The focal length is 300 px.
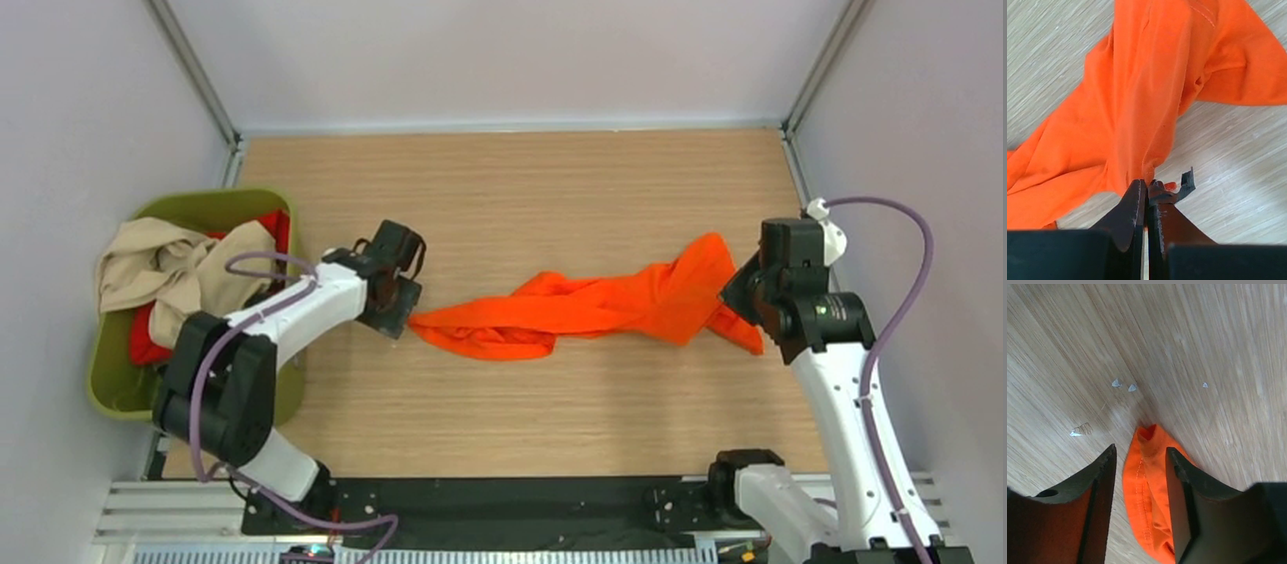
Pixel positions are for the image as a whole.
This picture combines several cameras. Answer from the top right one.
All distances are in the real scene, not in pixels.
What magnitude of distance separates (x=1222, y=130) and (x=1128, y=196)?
8.34 inches

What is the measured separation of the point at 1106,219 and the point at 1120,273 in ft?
0.15

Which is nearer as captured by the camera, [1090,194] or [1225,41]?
[1225,41]

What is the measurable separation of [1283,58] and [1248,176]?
0.12 metres

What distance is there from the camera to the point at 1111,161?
32.0 cm

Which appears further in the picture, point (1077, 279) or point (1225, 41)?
point (1225, 41)

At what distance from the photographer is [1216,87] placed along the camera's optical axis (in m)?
0.29

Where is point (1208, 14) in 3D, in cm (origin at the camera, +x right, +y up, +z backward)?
(5.1, 10.4, -24.9)

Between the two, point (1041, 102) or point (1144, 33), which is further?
point (1041, 102)

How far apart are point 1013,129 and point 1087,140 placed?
0.13 m

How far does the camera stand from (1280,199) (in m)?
0.30

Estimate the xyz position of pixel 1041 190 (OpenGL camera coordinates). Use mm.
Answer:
(-124, -59, -350)

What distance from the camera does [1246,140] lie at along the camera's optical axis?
301mm

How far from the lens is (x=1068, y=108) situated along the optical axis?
0.34 m

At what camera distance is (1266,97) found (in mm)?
273

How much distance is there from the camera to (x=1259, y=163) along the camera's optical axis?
299mm

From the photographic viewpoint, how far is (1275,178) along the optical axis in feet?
0.97
